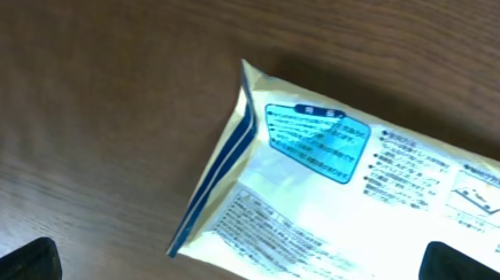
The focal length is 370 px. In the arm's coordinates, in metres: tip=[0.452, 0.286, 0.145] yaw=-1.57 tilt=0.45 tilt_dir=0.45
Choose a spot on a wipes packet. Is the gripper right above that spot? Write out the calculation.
Wipes packet: pixel (332, 191)
Where the gripper would land: (283, 180)
Error right in the image ≈ 0.027 m
Error up in the image ≈ -0.004 m
Image right, in the arm's axes = (cos(yaw), sin(yaw)) = (cos(-1.57), sin(-1.57)) = (0.001, -1.000)
Image up, in the arm's axes = (-sin(yaw), cos(yaw)) = (1.000, 0.001)
Move = error right · image right + error up · image up = 0.027 · (0.001, -1.000) + (-0.004) · (1.000, 0.001) = (-0.004, -0.027) m
New position = tip + move = (0.452, 0.286) + (-0.004, -0.027) = (0.448, 0.259) m
Length of the move = √((-0.004)² + (-0.027)²) = 0.027 m
Lined up (within 0.02 m)? 0.027 ≥ 0.02, so no
